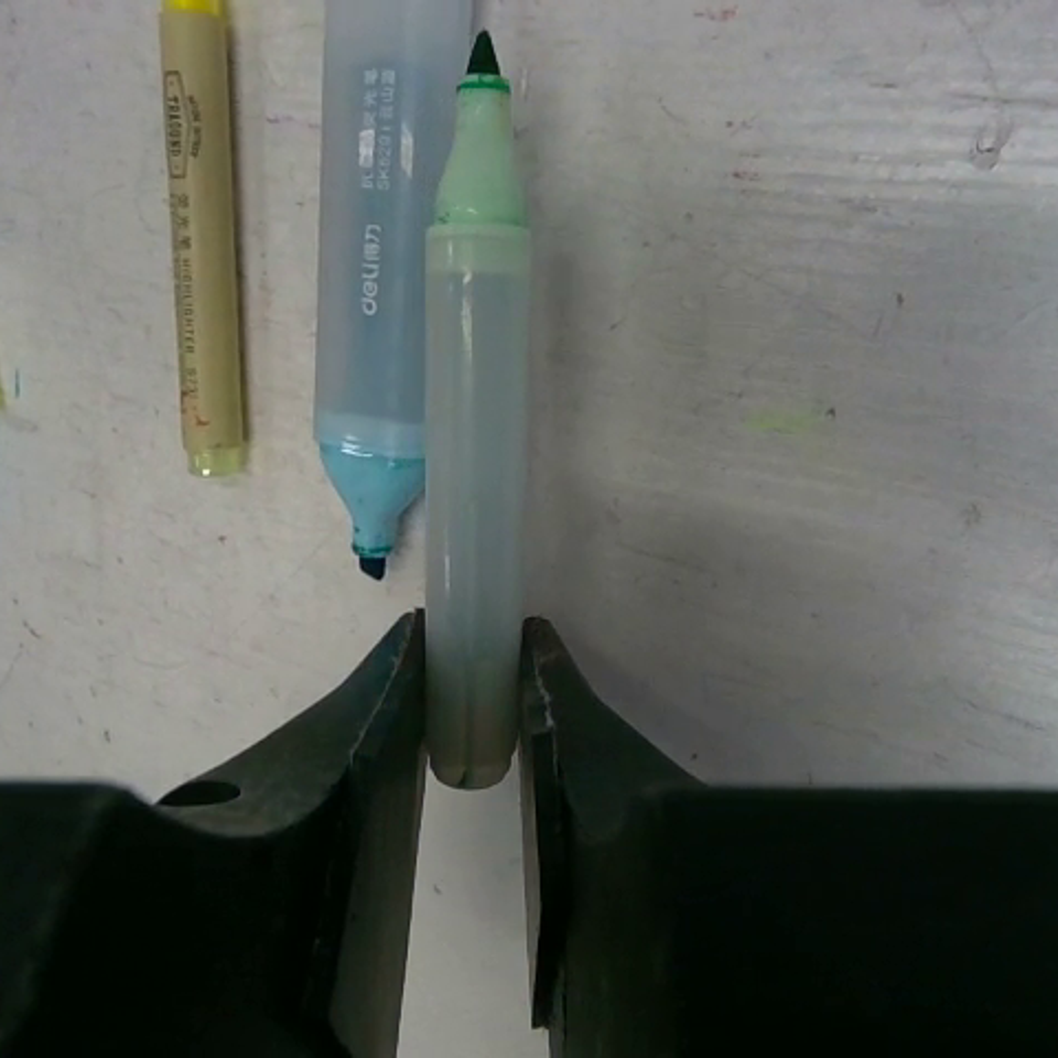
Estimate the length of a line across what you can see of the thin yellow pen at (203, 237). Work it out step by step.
Actual span ≈ 1.1 cm
Endpoints: (172, 239), (234, 236)
Span in the image = √((234 − 172)² + (239 − 236)²) = 62 px
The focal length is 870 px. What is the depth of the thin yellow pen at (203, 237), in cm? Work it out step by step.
Distance from the camera = focal length × actual span / span in the image = 870 × 1.1 / 62 = 15.4 cm
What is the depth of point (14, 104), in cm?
17.7
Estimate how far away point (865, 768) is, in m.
0.137
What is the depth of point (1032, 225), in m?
0.110
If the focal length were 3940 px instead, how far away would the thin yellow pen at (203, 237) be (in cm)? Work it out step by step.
Distance from the camera = focal length × actual span / span in the image = 3940 × 1.1 / 62 = 69.9 cm
